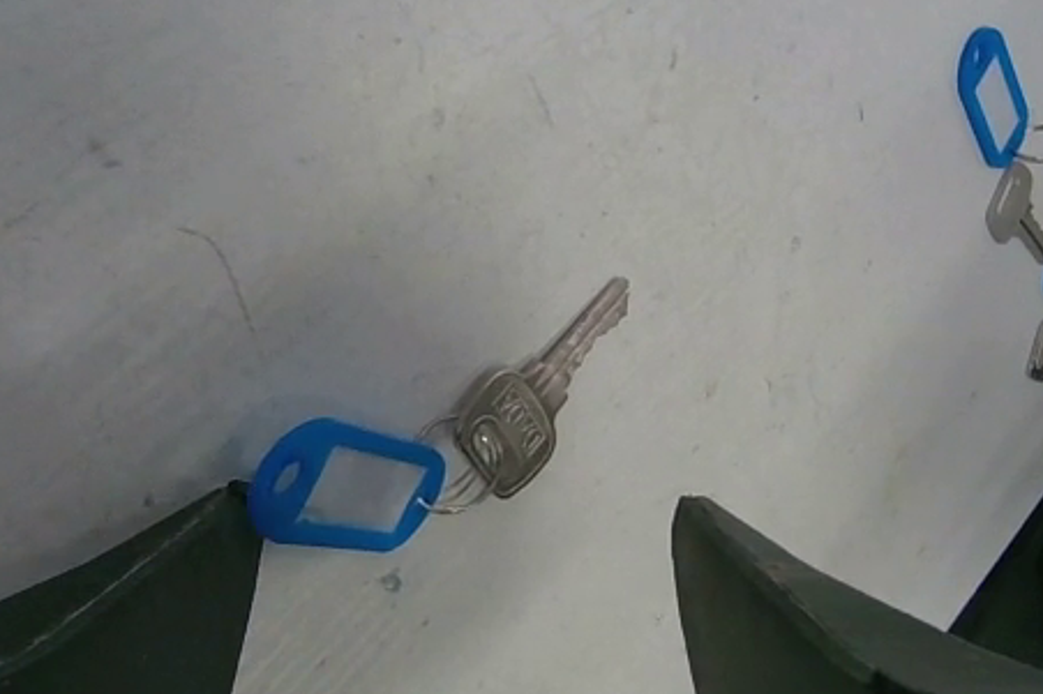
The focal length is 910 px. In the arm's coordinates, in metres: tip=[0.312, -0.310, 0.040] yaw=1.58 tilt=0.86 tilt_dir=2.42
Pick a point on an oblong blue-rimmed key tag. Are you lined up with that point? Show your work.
Oblong blue-rimmed key tag: pixel (282, 487)
Going straight down, the gripper lands at: (384, 468)
Offset right in the picture: about -0.021 m
Offset up in the picture: about 0.000 m
Picture right, in the arm's axes = (cos(yaw), sin(yaw)) = (cos(1.58), sin(1.58)) = (-0.009, 1.000)
Picture up, in the arm's axes = (-sin(yaw), cos(yaw)) = (-1.000, -0.009)
Move = offset right * picture right + offset up * picture up = -0.021 * (-0.009, 1.000) + 0.000 * (-1.000, -0.009) = (0.000, -0.021) m
Target = tip + move = (0.312, -0.310) + (0.000, -0.021) = (0.312, -0.331) m
Length of the move = sqrt(0.000^2 + (-0.021)^2) = 0.021 m
Lined up (within 0.02 m)? 0.021 >= 0.02, so no
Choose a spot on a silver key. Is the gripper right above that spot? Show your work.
Silver key: pixel (508, 409)
Going straight down, the gripper lands at: (384, 468)
Offset right in the picture: about 0.028 m
Offset up in the picture: about 0.007 m
Picture right, in the arm's axes = (cos(yaw), sin(yaw)) = (cos(1.58), sin(1.58)) = (-0.009, 1.000)
Picture up, in the arm's axes = (-sin(yaw), cos(yaw)) = (-1.000, -0.009)
Move = offset right * picture right + offset up * picture up = 0.028 * (-0.009, 1.000) + 0.007 * (-1.000, -0.009) = (-0.007, 0.028) m
Target = tip + move = (0.312, -0.310) + (-0.007, 0.028) = (0.305, -0.282) m
Length of the move = sqrt((-0.007)^2 + 0.028^2) = 0.029 m
Lined up (within 0.02 m)? 0.029 >= 0.02, so no
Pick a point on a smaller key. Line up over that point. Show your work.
Smaller key: pixel (1011, 213)
Going straight down, the gripper lands at: (384, 468)
Offset right in the picture: about 0.235 m
Offset up in the picture: about 0.037 m
Picture right, in the arm's axes = (cos(yaw), sin(yaw)) = (cos(1.58), sin(1.58)) = (-0.009, 1.000)
Picture up, in the arm's axes = (-sin(yaw), cos(yaw)) = (-1.000, -0.009)
Move = offset right * picture right + offset up * picture up = 0.235 * (-0.009, 1.000) + 0.037 * (-1.000, -0.009) = (-0.039, 0.235) m
Target = tip + move = (0.312, -0.310) + (-0.039, 0.235) = (0.273, -0.075) m
Length of the move = sqrt((-0.039)^2 + 0.235^2) = 0.238 m
Lined up to begin with (within 0.02 m)? 0.238 >= 0.02, so no
